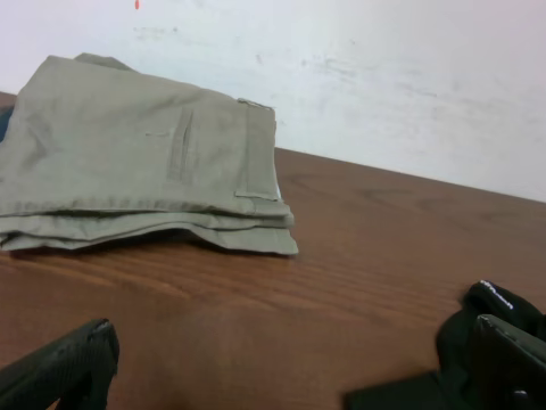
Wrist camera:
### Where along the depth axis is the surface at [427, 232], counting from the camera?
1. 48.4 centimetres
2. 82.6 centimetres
1. 48.4 centimetres

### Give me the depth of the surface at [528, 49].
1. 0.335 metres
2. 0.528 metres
2. 0.528 metres

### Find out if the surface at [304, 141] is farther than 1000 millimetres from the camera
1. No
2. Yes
1. No

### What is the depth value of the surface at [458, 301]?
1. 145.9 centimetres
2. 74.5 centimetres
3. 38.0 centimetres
3. 38.0 centimetres

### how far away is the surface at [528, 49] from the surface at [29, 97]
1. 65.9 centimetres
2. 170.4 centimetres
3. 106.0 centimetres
1. 65.9 centimetres

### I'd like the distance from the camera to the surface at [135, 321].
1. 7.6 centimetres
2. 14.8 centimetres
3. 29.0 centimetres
3. 29.0 centimetres

